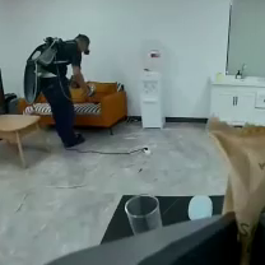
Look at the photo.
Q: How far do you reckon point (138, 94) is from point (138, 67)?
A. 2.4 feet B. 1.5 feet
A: B
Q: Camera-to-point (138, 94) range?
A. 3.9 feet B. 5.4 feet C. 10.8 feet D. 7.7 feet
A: C
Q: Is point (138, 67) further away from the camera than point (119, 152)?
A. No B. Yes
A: B
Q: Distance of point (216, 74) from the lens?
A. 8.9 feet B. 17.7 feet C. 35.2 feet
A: A
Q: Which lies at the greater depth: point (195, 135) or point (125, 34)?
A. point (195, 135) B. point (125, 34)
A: B
